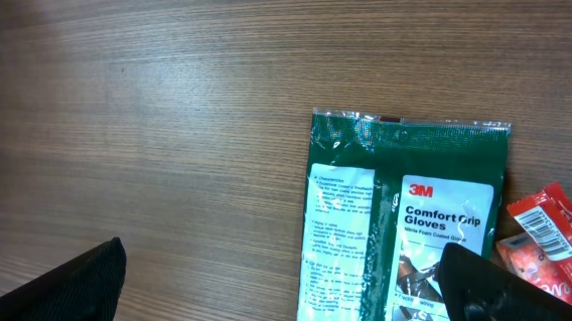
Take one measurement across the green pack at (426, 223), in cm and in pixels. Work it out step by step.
Real size ≈ 13.5 cm
Edge pixels: (304, 214), (494, 228)
Size in pixels = √((494 − 304)² + (228 − 214)²) = 191 px
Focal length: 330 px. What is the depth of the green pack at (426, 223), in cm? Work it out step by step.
Depth = focal length × real size ÷ size in pixels = 330 × 13.5 ÷ 191 = 23.3 cm
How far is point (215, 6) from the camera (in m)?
0.289
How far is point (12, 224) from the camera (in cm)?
36.4
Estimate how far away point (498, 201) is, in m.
0.224
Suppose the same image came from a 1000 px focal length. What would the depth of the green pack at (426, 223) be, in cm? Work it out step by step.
Depth = focal length × real size ÷ size in pixels = 1000 × 13.5 ÷ 191 = 70.7 cm
